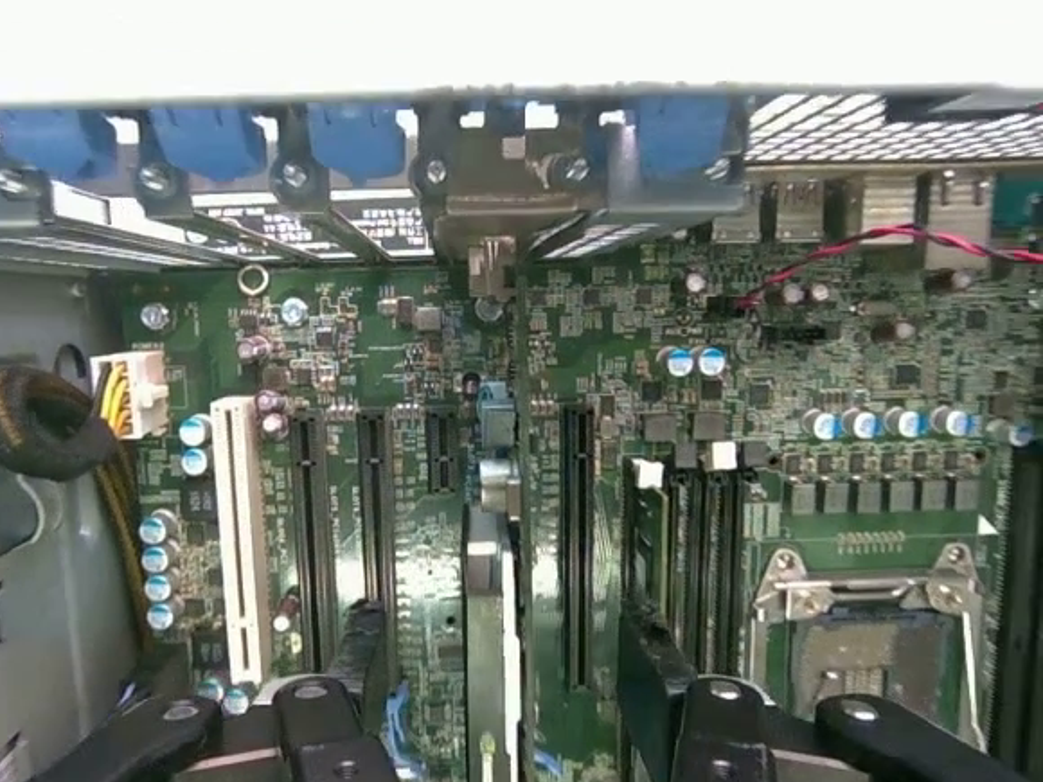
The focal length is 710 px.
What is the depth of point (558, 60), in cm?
6.2
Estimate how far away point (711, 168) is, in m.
0.102
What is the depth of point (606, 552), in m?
0.222
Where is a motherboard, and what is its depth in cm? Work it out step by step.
Location: (777, 470)
Edge pixels: (146, 558), (1008, 505)
Size in pixels = √((1008 − 146)² + (558 − 505)²) = 864 px
Real size ≈ 27.0 cm
Distance from the camera = focal length × real size ÷ size in pixels = 710 × 27.0 ÷ 864 = 22.2 cm
